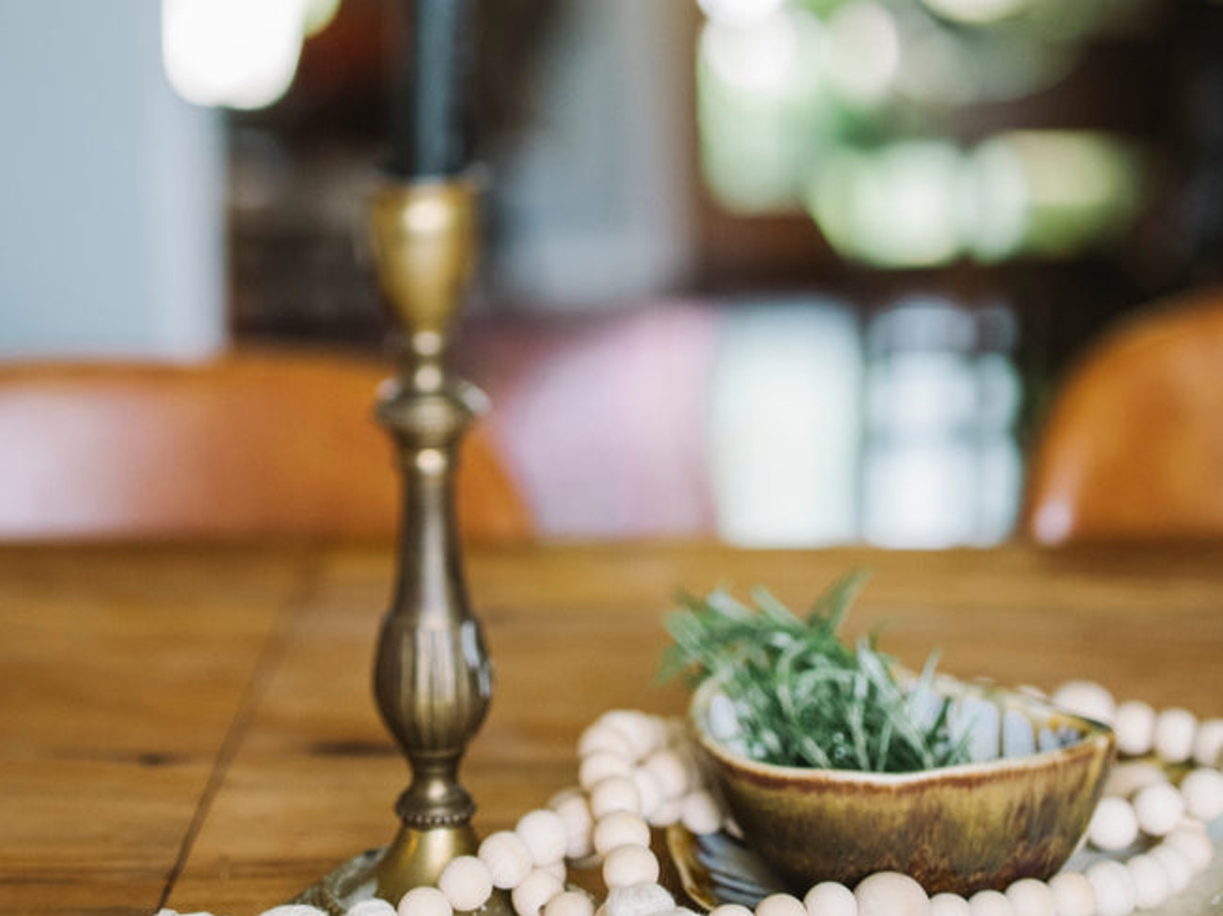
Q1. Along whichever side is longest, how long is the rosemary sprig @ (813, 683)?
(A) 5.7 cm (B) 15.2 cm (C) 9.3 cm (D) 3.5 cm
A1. (C)

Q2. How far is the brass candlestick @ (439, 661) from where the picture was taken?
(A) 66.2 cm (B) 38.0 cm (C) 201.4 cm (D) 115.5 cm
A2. (A)

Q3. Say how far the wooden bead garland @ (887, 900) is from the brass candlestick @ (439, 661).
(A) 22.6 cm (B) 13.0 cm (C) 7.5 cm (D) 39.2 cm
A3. (B)

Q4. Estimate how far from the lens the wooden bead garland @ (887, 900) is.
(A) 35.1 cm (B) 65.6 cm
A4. (B)

